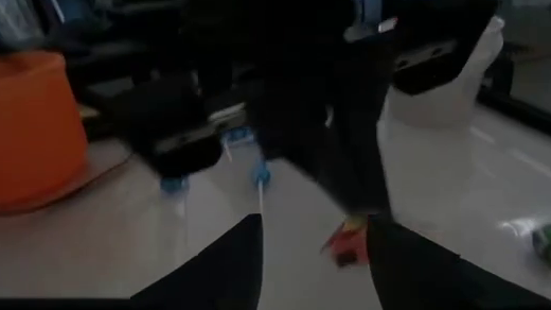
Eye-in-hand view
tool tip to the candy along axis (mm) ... 157
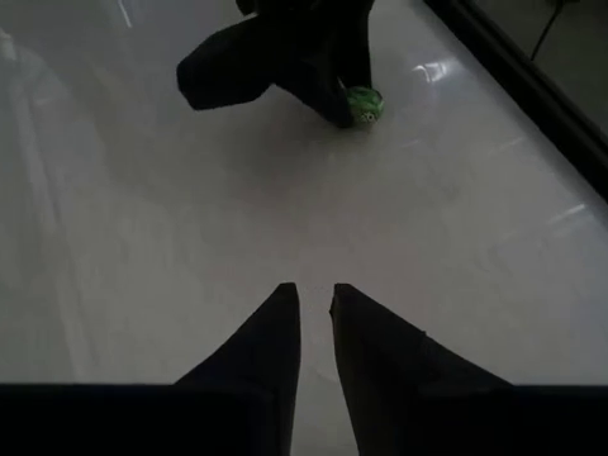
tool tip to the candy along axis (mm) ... 200
